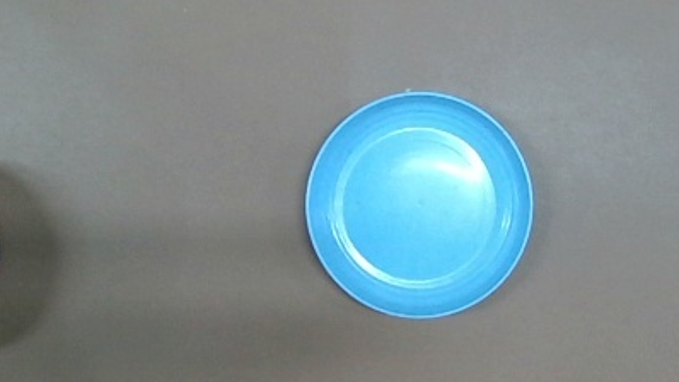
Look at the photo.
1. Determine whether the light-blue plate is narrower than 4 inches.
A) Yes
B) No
B) No
